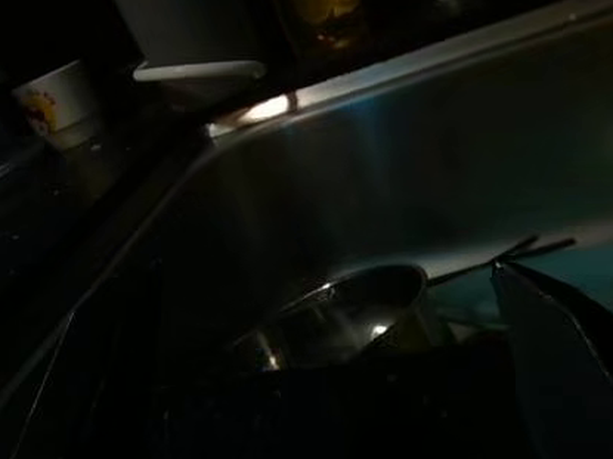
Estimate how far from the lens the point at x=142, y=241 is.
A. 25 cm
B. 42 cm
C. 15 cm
B.
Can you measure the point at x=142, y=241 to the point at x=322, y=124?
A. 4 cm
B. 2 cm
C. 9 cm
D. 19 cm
D.
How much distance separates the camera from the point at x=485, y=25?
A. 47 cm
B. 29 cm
A.
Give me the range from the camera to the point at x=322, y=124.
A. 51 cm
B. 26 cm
A.
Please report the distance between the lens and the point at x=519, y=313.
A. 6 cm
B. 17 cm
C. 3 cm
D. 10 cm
D.
